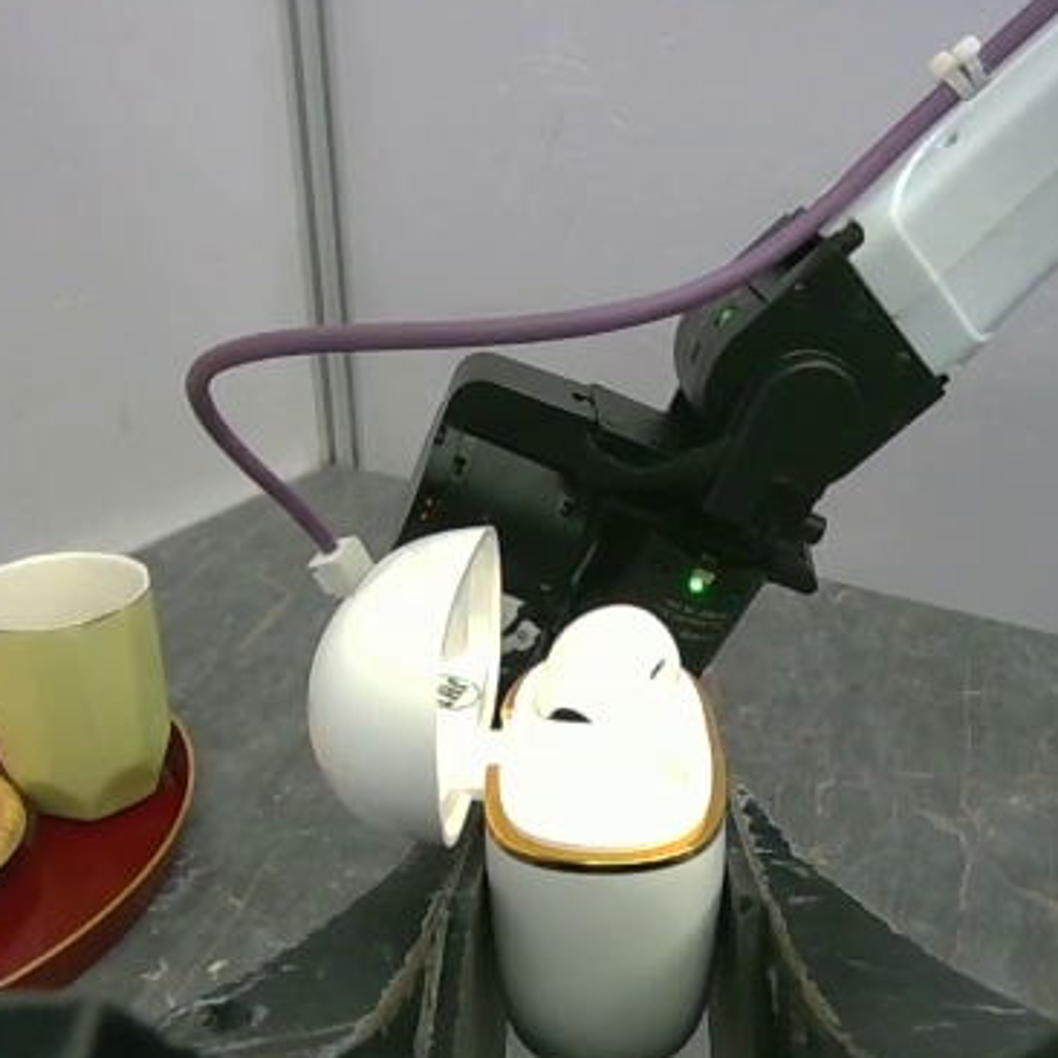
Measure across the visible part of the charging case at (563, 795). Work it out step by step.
Physical span ≈ 5.3 cm
Endpoints: (385, 559), (707, 985)
Apparent span = √((707 − 385)² + (985 − 559)²) = 534 px
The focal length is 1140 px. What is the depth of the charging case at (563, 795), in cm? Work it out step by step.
Depth = focal length × physical span / apparent span = 1140 × 5.3 / 534 = 11.3 cm
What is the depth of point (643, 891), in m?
0.097
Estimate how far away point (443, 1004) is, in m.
0.082
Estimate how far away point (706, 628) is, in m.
0.375
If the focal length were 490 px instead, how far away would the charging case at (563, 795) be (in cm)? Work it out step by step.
Depth = focal length × physical span / apparent span = 490 × 5.3 / 534 = 4.9 cm
